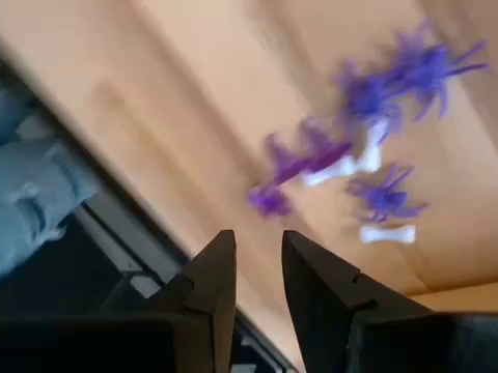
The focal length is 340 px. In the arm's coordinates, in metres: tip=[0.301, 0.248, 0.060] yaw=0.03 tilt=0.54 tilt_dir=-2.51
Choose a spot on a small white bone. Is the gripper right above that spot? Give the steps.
Small white bone: at (367, 165)
Spot straight below the gripper: (311, 155)
Error right in the image ≈ 0.024 m
Error up in the image ≈ 0.001 m
Image right, in the arm's axes = (cos(yaw), sin(yaw)) = (cos(0.03), sin(0.03)) = (1.000, 0.030)
Image up, in the arm's axes = (-sin(yaw), cos(yaw)) = (-0.030, 1.000)
Move = error right × image right + error up × image up = 0.024 × (1.000, 0.030) + 0.001 × (-0.030, 1.000) = (0.024, 0.002) m
Goal = tip + move = (0.301, 0.248) + (0.024, 0.002) = (0.325, 0.250) m
Length of the move = √(0.024² + 0.002²) = 0.024 m
Lined up (within 0.02 m)? 0.024 ≥ 0.02, so no
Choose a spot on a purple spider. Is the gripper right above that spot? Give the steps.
Purple spider: at (384, 200)
Spot straight below the gripper: (311, 155)
Error right in the image ≈ 0.036 m
Error up in the image ≈ -0.015 m
Image right, in the arm's axes = (cos(yaw), sin(yaw)) = (cos(0.03), sin(0.03)) = (1.000, 0.030)
Image up, in the arm's axes = (-sin(yaw), cos(yaw)) = (-0.030, 1.000)
Move = error right × image right + error up × image up = 0.036 × (1.000, 0.030) + (-0.015) × (-0.030, 1.000) = (0.036, -0.014) m
Goal = tip + move = (0.301, 0.248) + (0.036, -0.014) = (0.337, 0.234) m
Length of the move = √(0.036² + (-0.014)²) = 0.039 m
Lined up (within 0.02 m)? 0.039 ≥ 0.02, so no
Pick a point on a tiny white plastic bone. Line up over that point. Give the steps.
Tiny white plastic bone: at (372, 233)
Spot straight below the gripper: (311, 155)
Error right in the image ≈ 0.035 m
Error up in the image ≈ -0.034 m
Image right, in the arm's axes = (cos(yaw), sin(yaw)) = (cos(0.03), sin(0.03)) = (1.000, 0.030)
Image up, in the arm's axes = (-sin(yaw), cos(yaw)) = (-0.030, 1.000)
Move = error right × image right + error up × image up = 0.035 × (1.000, 0.030) + (-0.034) × (-0.030, 1.000) = (0.036, -0.033) m
Goal = tip + move = (0.301, 0.248) + (0.036, -0.033) = (0.337, 0.215) m
Length of the move = √(0.036² + (-0.033)²) = 0.049 m
Lined up before the move (within 0.02 m)? 0.049 ≥ 0.02, so no
